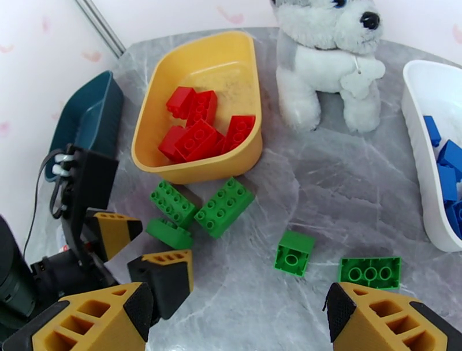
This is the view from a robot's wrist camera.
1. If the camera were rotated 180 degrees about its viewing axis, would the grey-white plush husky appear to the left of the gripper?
Yes
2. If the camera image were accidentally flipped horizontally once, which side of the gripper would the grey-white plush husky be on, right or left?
Left
